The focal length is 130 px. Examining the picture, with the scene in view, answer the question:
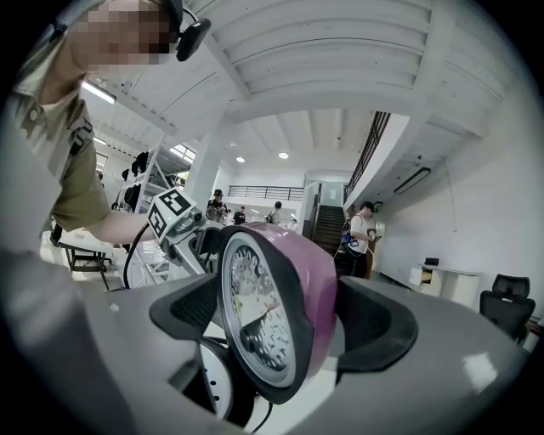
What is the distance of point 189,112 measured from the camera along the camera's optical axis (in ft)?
5.216

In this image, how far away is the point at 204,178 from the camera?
132.9 centimetres

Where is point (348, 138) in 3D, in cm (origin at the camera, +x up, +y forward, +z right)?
(366.7, 523.8, 351.7)

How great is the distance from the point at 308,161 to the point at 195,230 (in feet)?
24.658

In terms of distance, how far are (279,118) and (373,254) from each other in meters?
6.168

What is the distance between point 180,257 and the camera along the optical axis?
17.6cm

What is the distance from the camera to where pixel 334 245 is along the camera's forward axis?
3.669 meters

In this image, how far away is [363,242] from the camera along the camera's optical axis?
183.2 cm

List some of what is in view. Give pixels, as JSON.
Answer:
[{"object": "lid", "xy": [280, 297]}]

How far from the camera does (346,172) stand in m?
6.159

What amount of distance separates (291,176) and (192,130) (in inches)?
237.58

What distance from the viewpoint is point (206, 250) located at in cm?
29.1

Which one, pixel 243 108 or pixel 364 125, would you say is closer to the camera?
pixel 243 108

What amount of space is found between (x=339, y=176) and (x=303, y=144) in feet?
8.900

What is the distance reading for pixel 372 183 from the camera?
2.430 meters

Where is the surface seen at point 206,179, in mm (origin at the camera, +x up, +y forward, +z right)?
(398, 1352, -811)

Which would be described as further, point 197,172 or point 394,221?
point 394,221

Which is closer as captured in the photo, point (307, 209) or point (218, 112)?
point (218, 112)
